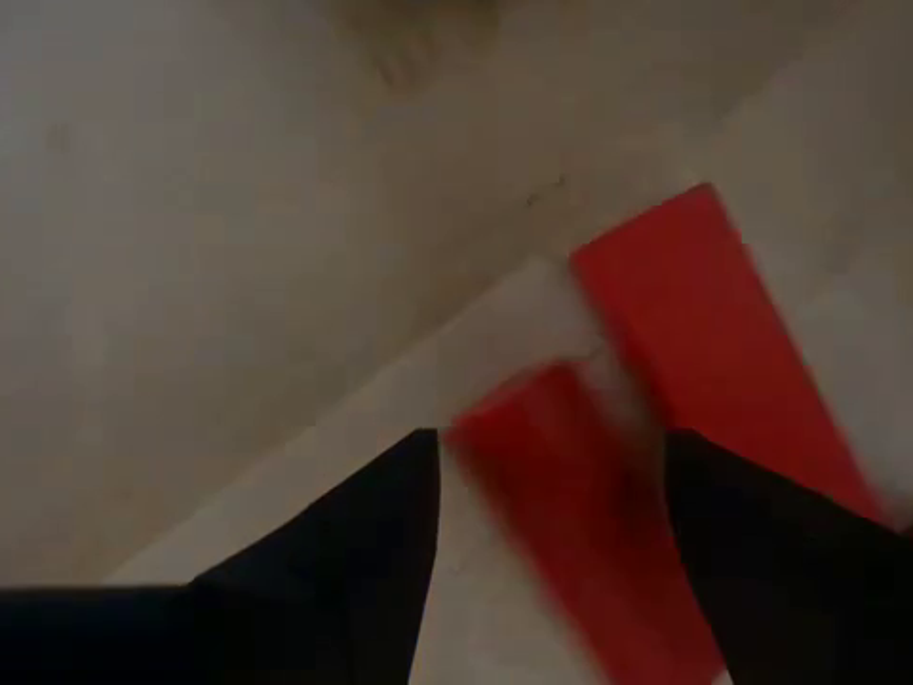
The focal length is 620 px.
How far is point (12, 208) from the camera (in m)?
0.125
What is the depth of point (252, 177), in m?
0.127
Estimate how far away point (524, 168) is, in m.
0.129
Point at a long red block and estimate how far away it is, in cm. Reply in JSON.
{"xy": [664, 273], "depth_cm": 11.5}
